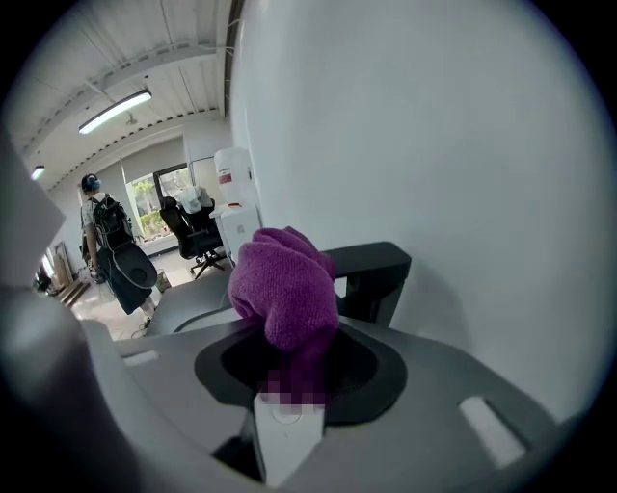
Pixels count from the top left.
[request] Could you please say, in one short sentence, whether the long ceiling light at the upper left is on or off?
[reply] The long ceiling light is on.
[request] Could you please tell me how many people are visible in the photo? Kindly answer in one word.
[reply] One
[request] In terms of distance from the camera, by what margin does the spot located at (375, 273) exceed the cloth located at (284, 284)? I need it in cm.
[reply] 4.6cm
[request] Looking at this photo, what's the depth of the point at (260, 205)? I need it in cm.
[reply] 106.8cm
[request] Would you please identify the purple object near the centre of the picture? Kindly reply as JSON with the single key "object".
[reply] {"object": "cloth"}
